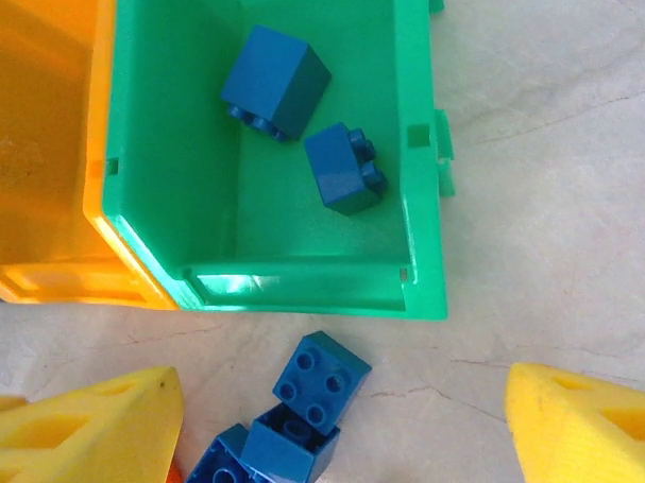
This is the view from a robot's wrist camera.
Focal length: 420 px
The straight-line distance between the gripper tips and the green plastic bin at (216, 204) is 134 millimeters.
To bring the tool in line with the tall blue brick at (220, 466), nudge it left.
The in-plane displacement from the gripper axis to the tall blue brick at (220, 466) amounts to 56 millimeters left and 114 millimeters down.
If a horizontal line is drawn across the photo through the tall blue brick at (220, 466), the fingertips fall above it.
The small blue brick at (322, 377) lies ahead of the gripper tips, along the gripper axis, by 66 millimeters.
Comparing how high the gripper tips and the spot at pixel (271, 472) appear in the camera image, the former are higher.
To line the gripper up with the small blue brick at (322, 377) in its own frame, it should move 7 millimeters left and 65 millimeters down.
